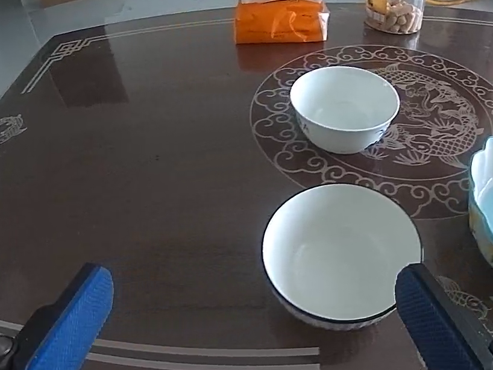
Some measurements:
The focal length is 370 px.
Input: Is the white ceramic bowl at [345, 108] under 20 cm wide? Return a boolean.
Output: true
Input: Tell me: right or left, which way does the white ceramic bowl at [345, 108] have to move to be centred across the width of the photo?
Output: left
